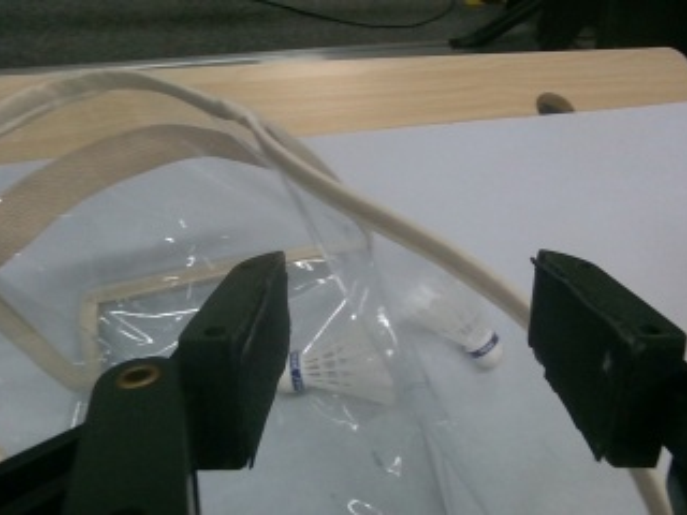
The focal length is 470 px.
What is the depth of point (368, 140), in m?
0.41
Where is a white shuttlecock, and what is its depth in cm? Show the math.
Pixel: (340, 368)
Edge pixels: (336, 391), (343, 329)
Apparent size = √((343 - 336)² + (391 - 329)²) = 62 px
Real size ≈ 4.4 cm
Distance = focal length × real size / apparent size = 470 × 4.4 / 62 = 33.4 cm
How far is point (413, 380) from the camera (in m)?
0.34
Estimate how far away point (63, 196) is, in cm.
23.8
